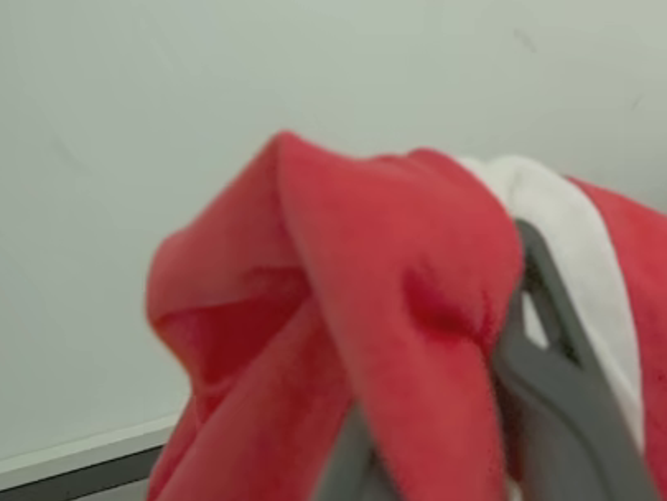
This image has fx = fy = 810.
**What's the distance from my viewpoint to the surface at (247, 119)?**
711 millimetres.

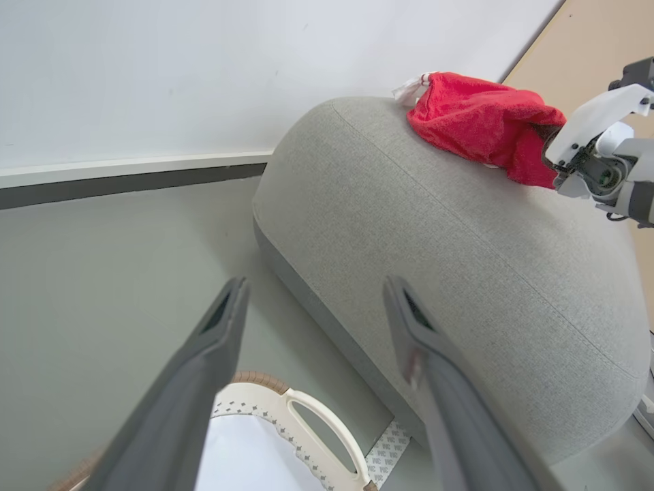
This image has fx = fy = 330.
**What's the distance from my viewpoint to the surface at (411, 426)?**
482 millimetres.

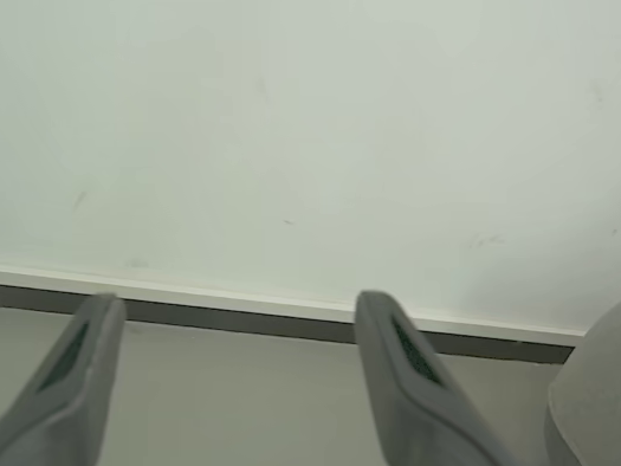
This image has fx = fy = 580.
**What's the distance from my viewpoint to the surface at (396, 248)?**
849 millimetres.

